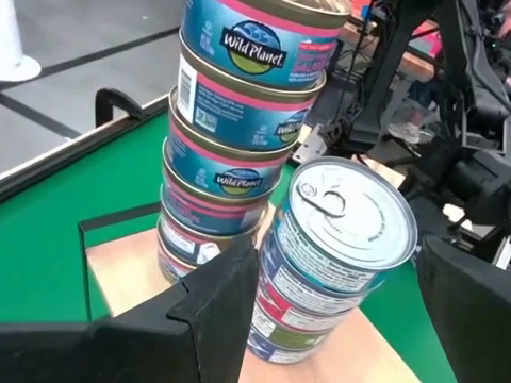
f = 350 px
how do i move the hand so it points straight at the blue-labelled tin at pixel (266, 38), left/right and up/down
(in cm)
Left: 3 centimetres and up: 7 centimetres

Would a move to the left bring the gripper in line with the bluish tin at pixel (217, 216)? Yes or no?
Yes

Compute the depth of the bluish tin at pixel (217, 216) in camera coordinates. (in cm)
24 centimetres

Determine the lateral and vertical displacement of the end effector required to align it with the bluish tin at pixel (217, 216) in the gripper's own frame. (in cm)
Left: 7 centimetres and down: 4 centimetres

